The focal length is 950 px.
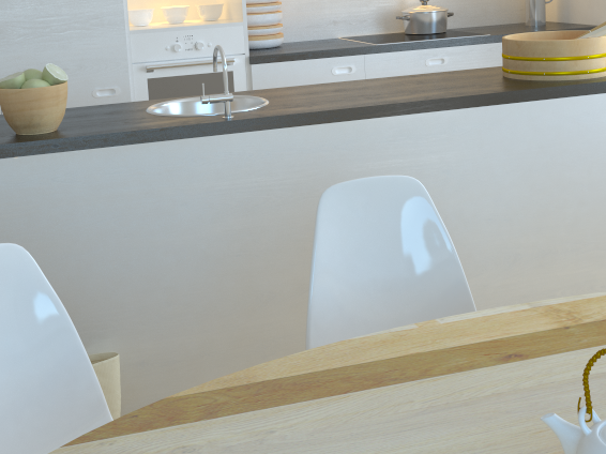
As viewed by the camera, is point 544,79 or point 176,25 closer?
point 544,79

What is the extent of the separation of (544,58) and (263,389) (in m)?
2.04

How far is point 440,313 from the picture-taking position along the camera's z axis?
2.25 metres

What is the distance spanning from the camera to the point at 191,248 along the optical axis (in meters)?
2.84

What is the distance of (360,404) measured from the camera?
152cm

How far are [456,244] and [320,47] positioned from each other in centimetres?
201

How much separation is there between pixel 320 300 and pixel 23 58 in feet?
8.70

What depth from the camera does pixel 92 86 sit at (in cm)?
438

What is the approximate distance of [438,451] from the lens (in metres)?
1.37

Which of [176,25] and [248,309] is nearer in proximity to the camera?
[248,309]

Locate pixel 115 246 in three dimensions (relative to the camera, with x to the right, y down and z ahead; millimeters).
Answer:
(-547, 57, 2768)

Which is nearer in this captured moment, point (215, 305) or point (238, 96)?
point (215, 305)

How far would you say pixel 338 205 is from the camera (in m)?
2.19

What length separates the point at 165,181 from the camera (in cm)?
277

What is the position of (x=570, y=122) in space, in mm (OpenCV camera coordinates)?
(879, -345, 3144)

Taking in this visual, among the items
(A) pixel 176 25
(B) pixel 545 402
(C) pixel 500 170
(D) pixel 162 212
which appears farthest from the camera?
(A) pixel 176 25

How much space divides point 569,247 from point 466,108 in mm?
628

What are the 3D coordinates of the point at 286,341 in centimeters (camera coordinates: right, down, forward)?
(-5, 35, 302)

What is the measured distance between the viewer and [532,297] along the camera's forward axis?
3.26 m

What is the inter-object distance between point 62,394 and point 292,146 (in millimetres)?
1194

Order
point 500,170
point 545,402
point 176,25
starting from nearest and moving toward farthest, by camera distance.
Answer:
point 545,402
point 500,170
point 176,25

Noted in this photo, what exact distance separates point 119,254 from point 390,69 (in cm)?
245

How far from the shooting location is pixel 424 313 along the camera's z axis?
2.25 metres
